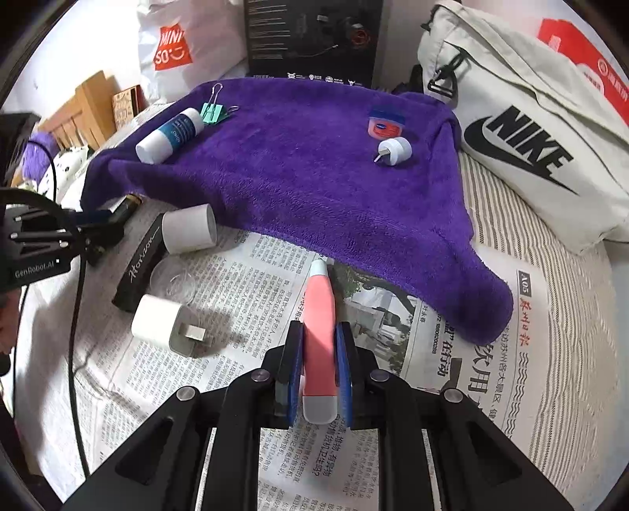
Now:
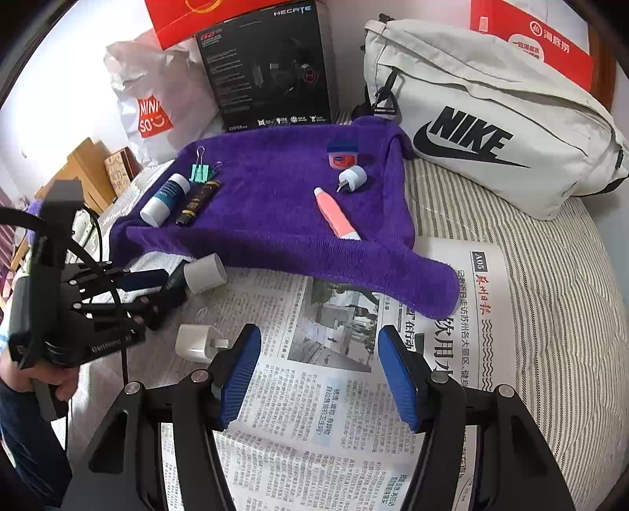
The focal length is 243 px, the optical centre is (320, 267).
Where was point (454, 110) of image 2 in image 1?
[520, 113]
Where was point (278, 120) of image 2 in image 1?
[311, 77]
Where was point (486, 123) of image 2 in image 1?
[549, 136]
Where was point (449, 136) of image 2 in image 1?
[507, 137]
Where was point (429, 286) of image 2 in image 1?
[484, 304]
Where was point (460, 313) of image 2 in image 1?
[500, 340]
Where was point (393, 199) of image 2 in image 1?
[449, 186]
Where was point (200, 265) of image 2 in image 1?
[186, 217]
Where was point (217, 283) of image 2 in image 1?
[203, 244]
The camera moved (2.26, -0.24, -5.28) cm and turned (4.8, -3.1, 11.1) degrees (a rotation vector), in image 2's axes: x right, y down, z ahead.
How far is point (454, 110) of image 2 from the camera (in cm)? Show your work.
In image 1: (520, 113)
Lens distortion: too large to triangulate
Estimated depth ~ 19.1 cm
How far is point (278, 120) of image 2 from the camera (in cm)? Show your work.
In image 1: (311, 77)
Lens distortion: too large to triangulate
Estimated depth ~ 37.0 cm
